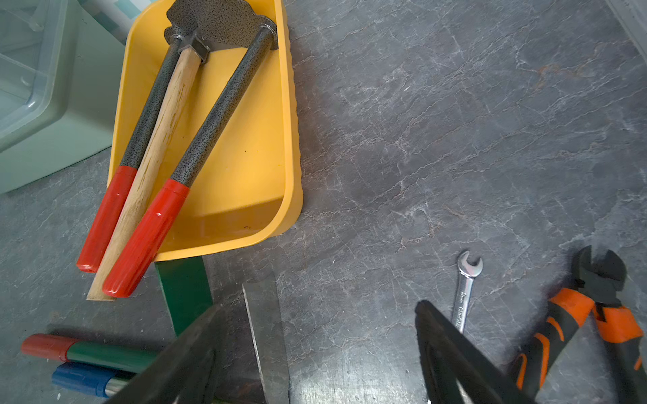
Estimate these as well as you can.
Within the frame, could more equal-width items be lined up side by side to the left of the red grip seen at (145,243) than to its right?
No.
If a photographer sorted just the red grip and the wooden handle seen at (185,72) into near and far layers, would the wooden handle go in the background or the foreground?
The background.
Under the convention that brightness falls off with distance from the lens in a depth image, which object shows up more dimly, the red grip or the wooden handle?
The wooden handle.
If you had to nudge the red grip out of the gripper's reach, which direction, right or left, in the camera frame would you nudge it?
Left.
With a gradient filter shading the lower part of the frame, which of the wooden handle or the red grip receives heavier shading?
The red grip.
